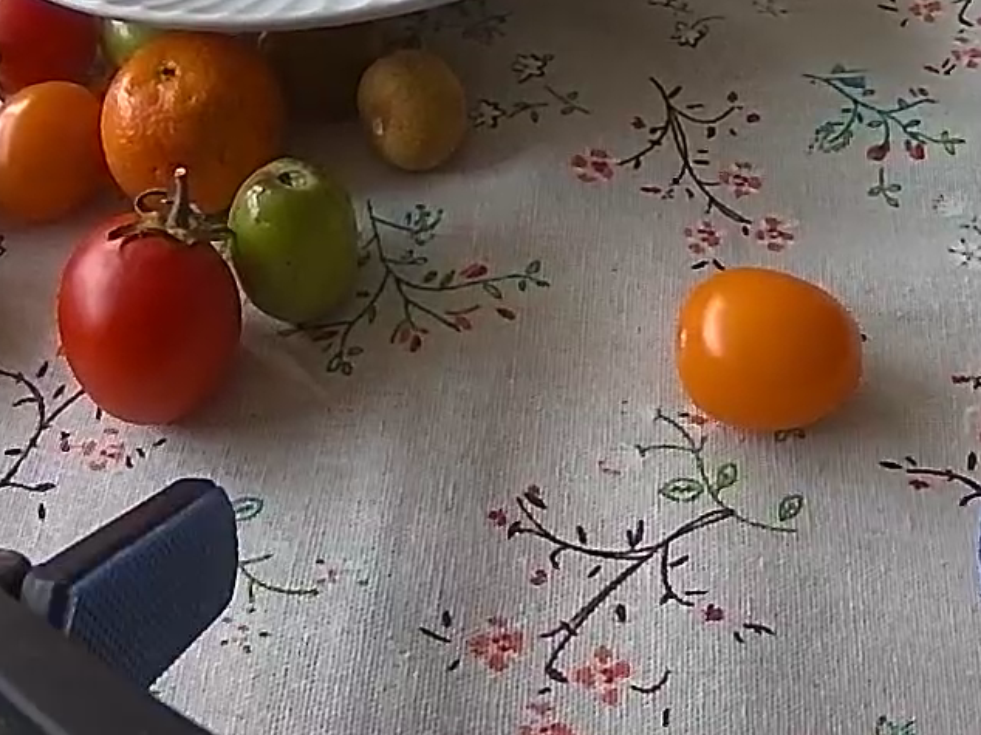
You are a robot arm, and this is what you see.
Trading the positions of the smooth oval orange tomato at column 768, row 344 and the red tomato at column 149, row 302, which of them, the red tomato at column 149, row 302 or the smooth oval orange tomato at column 768, row 344, moves to the right?
The red tomato
Counting pixel columns from the left edge, does the red tomato at column 149, row 302 sit in a higher-numbered column than the smooth oval orange tomato at column 768, row 344?
No
